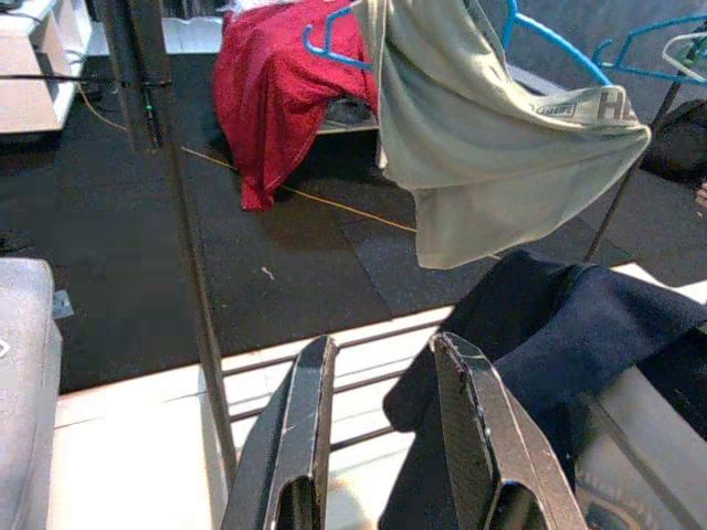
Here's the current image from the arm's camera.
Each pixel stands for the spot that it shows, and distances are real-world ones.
Query: What is the Euclidean distance between point [19, 341] and point [151, 432]? A rough figure will do. Reply in plain English.
Result: Approximately 34 cm.
Query: I want the one farther from the camera, point [316, 391] or point [19, 341]. Reply in plain English.
Result: It would be point [19, 341].
Query: How far does point [19, 421] lie from the point of view of this shot? A rough figure will do. Reply in plain English.
Result: Depth: 59 cm.
Query: i need the depth for point [434, 65]
A rough figure will do. Reply in plain English.
Result: 39 cm.
Query: Which is nearer in depth, point [151, 432] or point [434, 255]? Reply in plain English.
Result: Going with point [434, 255].
